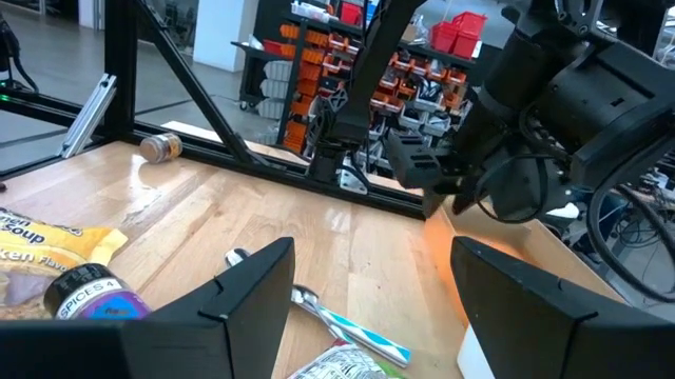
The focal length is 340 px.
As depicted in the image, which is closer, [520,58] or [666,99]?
[666,99]

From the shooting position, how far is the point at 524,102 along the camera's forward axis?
25.6cm

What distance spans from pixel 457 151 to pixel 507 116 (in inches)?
2.25

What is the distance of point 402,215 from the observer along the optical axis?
1.987 ft

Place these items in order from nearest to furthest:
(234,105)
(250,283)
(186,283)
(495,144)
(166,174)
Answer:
(250,283)
(495,144)
(186,283)
(166,174)
(234,105)

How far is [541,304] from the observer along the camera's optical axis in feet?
0.21

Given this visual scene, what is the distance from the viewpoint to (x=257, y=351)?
2.90 inches

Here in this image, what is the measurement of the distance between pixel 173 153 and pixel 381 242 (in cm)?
36.4

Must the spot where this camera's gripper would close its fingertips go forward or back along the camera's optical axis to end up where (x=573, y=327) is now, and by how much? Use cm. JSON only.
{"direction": "back", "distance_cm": 5.2}

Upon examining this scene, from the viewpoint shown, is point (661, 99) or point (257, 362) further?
point (661, 99)

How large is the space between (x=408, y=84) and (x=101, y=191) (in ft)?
6.23

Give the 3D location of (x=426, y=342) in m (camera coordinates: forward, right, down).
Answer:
(0.333, 0.086, 0.151)

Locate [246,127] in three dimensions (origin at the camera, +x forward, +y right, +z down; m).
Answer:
(3.244, -0.890, -0.603)

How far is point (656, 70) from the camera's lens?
0.628ft

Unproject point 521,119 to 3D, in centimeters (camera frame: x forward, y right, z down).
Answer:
(26.0, 14.1, -5.5)

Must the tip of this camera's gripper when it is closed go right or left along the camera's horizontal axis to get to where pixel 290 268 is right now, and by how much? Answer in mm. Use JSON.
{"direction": "left", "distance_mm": 25}

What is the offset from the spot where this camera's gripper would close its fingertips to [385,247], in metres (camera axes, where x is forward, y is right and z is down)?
(0.375, 0.056, 0.063)

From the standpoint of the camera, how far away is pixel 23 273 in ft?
0.81

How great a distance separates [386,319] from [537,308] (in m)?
0.30

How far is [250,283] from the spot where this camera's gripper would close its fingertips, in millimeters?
48

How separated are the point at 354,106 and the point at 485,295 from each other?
47.0 centimetres

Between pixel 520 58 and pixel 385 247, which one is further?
pixel 385 247

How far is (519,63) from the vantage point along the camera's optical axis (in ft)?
0.80

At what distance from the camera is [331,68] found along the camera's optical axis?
228.0 centimetres

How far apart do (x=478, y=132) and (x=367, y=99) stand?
0.861 ft

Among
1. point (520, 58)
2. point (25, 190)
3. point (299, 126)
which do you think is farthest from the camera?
point (299, 126)

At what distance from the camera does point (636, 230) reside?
7.531 ft
